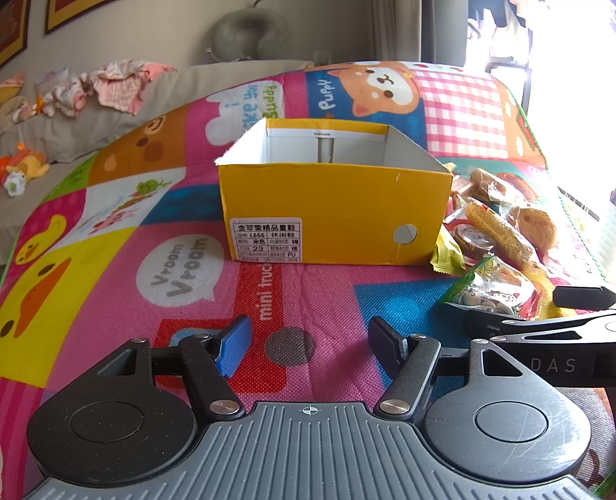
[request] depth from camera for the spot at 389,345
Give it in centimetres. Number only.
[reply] 11.3
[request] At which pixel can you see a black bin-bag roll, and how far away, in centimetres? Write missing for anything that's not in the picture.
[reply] missing
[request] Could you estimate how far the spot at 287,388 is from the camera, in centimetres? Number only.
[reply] 13.3
